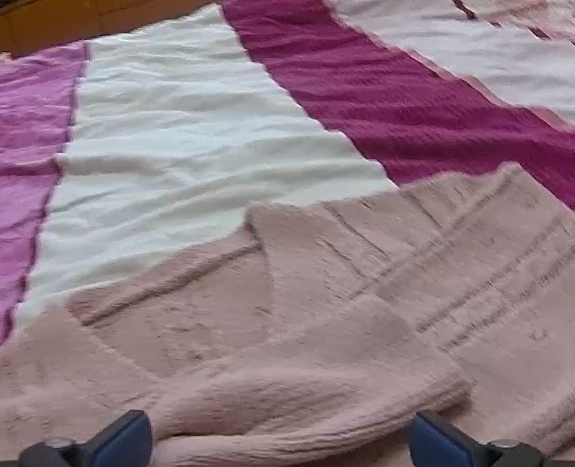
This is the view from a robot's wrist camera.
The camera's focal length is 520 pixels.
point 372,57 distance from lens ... 65.6 cm
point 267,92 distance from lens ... 58.7 cm
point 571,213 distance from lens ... 27.4 cm
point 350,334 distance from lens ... 23.0 cm
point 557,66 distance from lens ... 53.0 cm
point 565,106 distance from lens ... 43.0 cm
